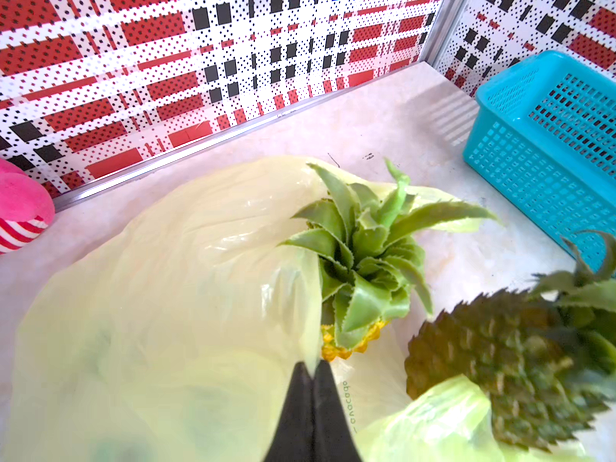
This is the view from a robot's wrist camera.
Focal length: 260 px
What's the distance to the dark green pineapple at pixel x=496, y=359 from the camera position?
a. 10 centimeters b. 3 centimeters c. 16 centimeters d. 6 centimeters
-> c
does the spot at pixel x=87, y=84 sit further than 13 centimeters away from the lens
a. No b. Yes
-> b
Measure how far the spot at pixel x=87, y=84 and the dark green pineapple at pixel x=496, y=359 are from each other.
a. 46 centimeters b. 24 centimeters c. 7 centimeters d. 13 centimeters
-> a
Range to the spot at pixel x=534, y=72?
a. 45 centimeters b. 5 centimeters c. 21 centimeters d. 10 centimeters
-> a
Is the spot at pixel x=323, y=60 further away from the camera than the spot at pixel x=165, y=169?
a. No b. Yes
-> b
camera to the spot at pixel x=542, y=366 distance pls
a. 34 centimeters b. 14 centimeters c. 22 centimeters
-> b
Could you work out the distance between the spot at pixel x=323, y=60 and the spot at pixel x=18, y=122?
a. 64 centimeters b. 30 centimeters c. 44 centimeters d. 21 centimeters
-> c
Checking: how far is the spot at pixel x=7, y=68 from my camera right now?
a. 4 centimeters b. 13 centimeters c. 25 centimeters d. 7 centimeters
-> c
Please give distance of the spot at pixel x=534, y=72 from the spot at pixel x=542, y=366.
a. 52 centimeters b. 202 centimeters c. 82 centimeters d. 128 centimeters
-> a
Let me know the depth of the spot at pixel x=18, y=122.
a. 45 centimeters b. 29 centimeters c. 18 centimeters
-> b
